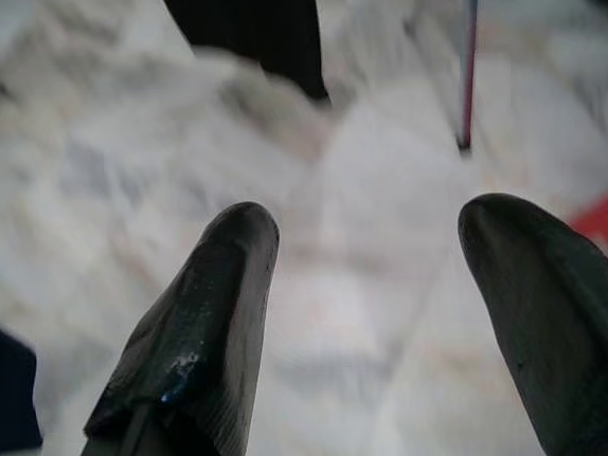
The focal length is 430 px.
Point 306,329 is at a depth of 74.2 centimetres.
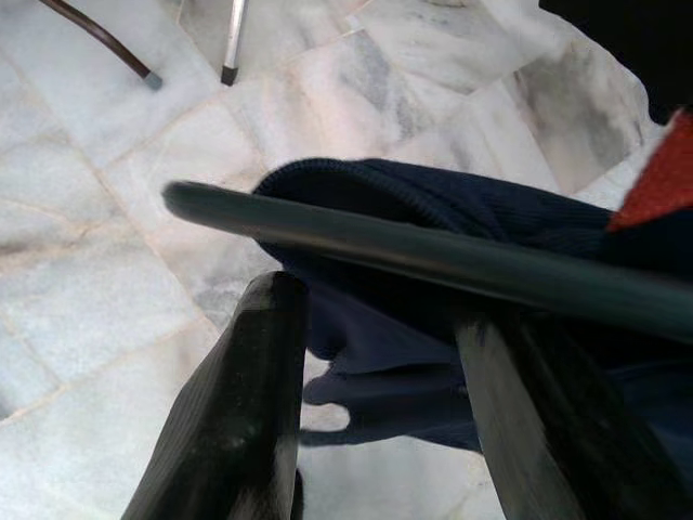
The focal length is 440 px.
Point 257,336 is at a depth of 6.6 centimetres.
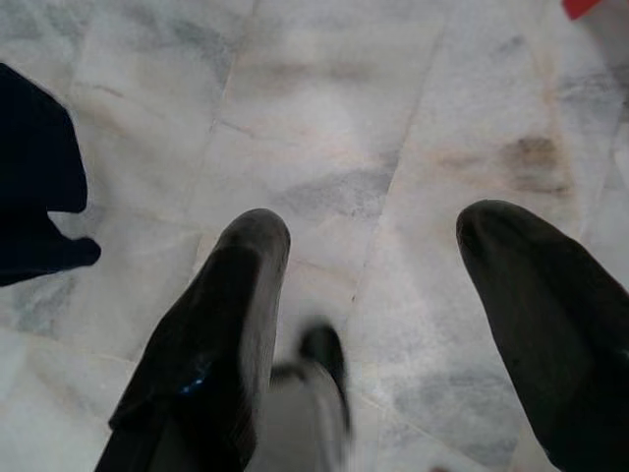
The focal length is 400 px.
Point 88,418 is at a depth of 63.3 centimetres.
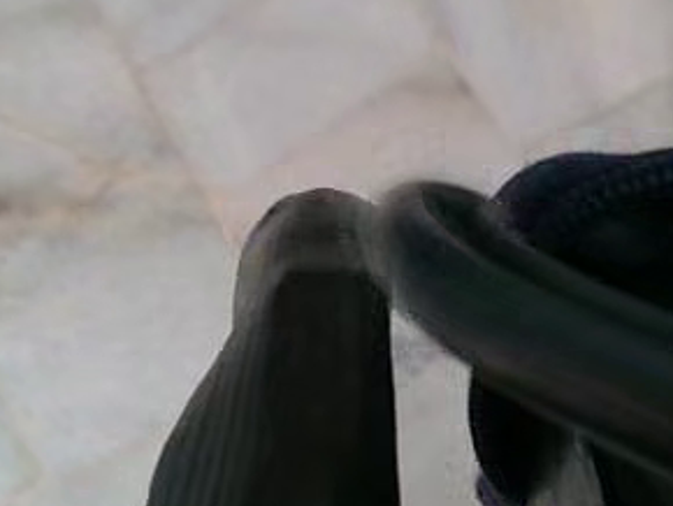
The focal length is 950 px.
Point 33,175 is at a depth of 79.1 centimetres.
